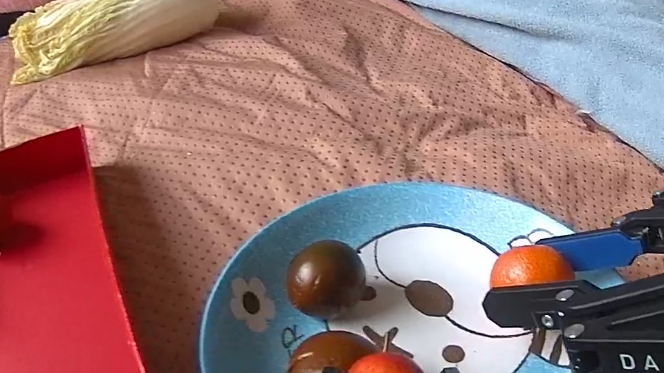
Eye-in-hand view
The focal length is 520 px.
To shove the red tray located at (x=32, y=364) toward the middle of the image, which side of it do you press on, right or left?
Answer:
Left.
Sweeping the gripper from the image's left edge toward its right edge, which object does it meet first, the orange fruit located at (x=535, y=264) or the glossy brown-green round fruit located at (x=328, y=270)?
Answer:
The glossy brown-green round fruit.
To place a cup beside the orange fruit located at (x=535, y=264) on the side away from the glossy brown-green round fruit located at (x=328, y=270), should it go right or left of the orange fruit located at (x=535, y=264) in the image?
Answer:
Right.
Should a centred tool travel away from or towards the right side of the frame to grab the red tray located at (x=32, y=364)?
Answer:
Away from.
